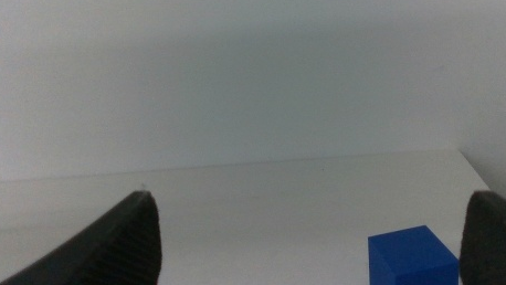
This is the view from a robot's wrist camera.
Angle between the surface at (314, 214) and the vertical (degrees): 90
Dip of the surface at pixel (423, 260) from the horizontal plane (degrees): 3
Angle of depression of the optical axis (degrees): 24
